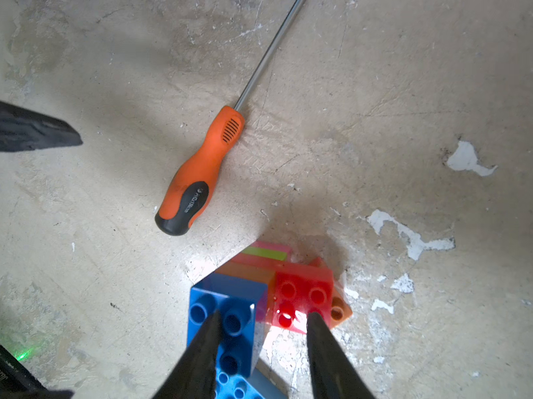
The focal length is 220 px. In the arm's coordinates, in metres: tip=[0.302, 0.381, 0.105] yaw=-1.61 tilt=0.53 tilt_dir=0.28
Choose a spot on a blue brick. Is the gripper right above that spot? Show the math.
Blue brick: pixel (235, 295)
Where the gripper would land: (264, 322)
Gap right in the image: about -0.012 m
Gap up in the image: about 0.012 m
Image right, in the arm's axes = (cos(yaw), sin(yaw)) = (cos(-1.61), sin(-1.61)) = (-0.039, -0.999)
Image up, in the arm's axes = (-sin(yaw), cos(yaw)) = (0.999, -0.039)
Move = gap right * image right + gap up * image up = -0.012 * (-0.039, -0.999) + 0.012 * (0.999, -0.039) = (0.012, 0.012) m
Goal = tip + move = (0.302, 0.381) + (0.012, 0.012) = (0.314, 0.393) m
Length of the move = sqrt(0.012^2 + 0.012^2) = 0.017 m
Lined up (within 0.02 m)? 0.017 < 0.02, so yes
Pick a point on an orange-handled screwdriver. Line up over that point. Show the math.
Orange-handled screwdriver: pixel (191, 189)
Where the gripper would land: (264, 322)
Gap right in the image: about -0.069 m
Gap up in the image: about 0.059 m
Image right, in the arm's axes = (cos(yaw), sin(yaw)) = (cos(-1.61), sin(-1.61)) = (-0.039, -0.999)
Image up, in the arm's axes = (-sin(yaw), cos(yaw)) = (0.999, -0.039)
Move = gap right * image right + gap up * image up = -0.069 * (-0.039, -0.999) + 0.059 * (0.999, -0.039) = (0.062, 0.067) m
Goal = tip + move = (0.302, 0.381) + (0.062, 0.067) = (0.364, 0.448) m
Length of the move = sqrt(0.062^2 + 0.067^2) = 0.091 m
Lined up to begin with (within 0.02 m)? 0.091 >= 0.02, so no
